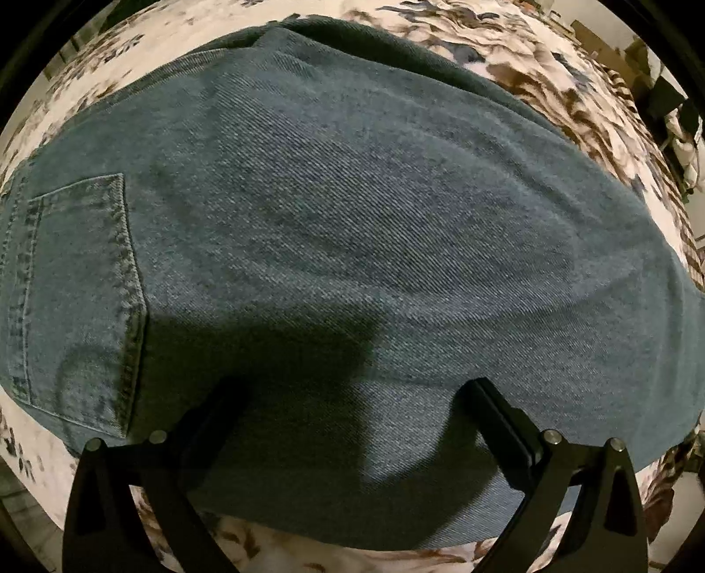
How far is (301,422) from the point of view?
9.4 cm

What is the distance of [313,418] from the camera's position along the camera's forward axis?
3.71 inches

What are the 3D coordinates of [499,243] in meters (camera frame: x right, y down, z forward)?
(0.058, -0.023, 0.097)

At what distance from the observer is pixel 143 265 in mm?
89

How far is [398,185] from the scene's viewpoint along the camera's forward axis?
0.312ft

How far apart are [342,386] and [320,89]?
13.3 centimetres

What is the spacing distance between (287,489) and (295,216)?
111mm

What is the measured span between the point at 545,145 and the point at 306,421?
0.186 m

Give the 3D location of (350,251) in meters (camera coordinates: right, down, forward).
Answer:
(-0.002, -0.017, 0.094)

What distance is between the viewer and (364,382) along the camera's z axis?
96mm

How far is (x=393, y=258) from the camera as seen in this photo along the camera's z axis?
0.094m

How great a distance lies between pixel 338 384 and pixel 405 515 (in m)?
0.076

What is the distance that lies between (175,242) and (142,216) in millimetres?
27

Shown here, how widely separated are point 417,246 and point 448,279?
0.056ft

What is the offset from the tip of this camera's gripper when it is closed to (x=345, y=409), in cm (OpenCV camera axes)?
(-0.4, 0.6, -3.5)

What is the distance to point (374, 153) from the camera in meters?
0.096

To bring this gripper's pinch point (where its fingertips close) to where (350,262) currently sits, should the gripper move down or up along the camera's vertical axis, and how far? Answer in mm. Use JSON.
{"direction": "up", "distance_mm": 48}

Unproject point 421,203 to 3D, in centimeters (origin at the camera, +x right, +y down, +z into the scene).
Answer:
(2.4, -3.6, 9.5)

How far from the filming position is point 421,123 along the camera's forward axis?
0.333 ft

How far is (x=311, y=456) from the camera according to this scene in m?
0.094

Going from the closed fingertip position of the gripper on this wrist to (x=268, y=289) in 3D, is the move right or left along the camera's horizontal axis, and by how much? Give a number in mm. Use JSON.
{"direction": "left", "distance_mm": 30}

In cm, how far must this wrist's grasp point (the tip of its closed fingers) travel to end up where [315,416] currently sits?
4.0
